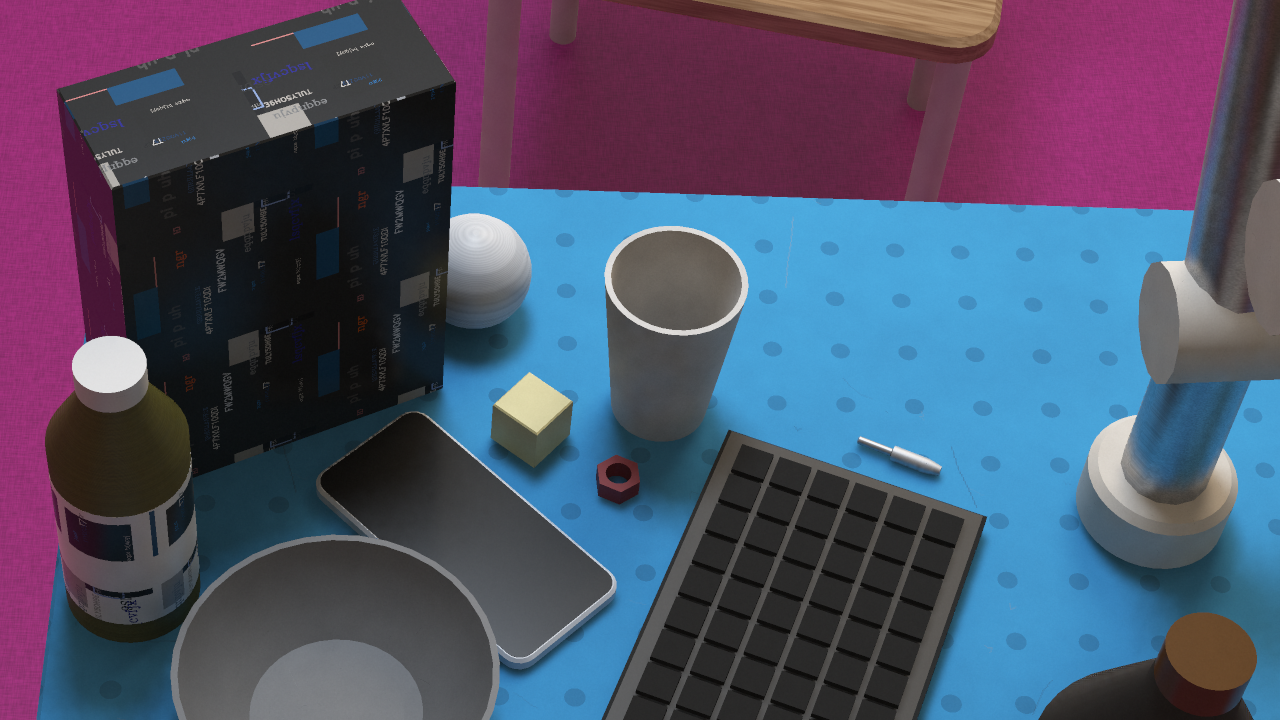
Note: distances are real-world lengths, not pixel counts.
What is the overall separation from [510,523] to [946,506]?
8.13 inches

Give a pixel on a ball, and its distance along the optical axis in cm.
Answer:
[485, 271], 129.0 cm

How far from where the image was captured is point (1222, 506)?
125.6 cm

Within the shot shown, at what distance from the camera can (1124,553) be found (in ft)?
4.155

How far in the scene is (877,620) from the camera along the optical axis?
48.06 inches

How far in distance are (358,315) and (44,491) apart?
123.4 centimetres

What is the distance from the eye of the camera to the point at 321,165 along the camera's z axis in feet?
3.738

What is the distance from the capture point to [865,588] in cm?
123.5

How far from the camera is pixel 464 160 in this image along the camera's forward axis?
2685 millimetres

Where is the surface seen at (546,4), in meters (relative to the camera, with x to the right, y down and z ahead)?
(-0.099, -0.376, 2.837)

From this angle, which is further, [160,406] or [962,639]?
[962,639]

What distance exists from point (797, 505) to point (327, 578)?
0.224 metres

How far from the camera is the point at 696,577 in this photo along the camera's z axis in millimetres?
1227

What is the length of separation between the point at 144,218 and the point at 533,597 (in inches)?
10.06

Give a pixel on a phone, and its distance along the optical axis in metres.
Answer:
[470,533], 1.243 metres

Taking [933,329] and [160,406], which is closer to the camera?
[160,406]

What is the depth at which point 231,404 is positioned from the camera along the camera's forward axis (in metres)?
1.231

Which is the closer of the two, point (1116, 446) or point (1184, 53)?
point (1116, 446)

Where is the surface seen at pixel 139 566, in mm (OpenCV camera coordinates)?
(-216, 89, 1156)
